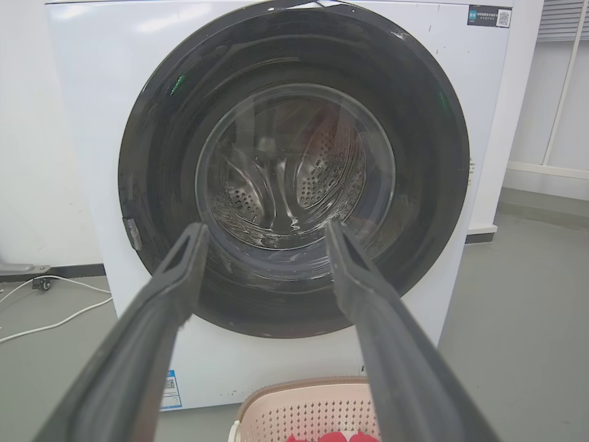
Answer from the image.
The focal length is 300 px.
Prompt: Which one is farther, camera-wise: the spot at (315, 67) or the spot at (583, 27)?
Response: the spot at (583, 27)

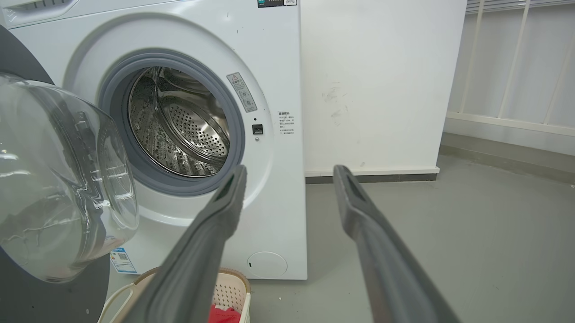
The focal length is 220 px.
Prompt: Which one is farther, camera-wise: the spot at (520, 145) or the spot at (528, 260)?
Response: the spot at (520, 145)

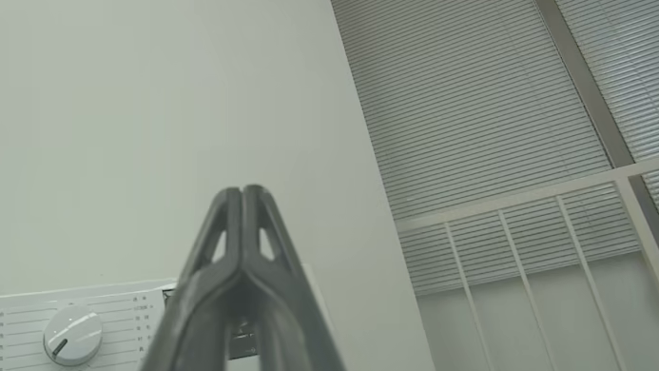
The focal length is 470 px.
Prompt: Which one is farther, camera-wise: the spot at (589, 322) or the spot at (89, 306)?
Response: the spot at (589, 322)

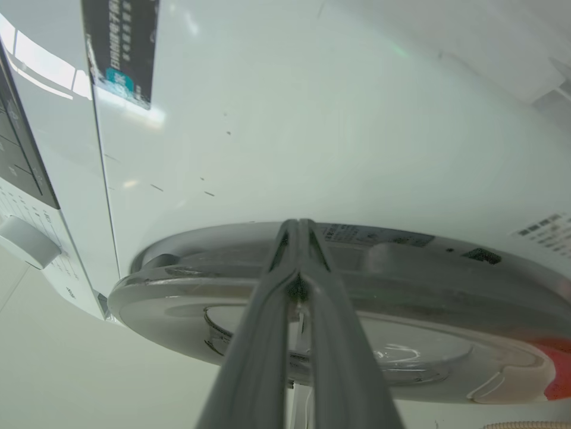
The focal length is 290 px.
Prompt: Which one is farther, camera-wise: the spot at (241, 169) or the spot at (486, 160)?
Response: the spot at (241, 169)

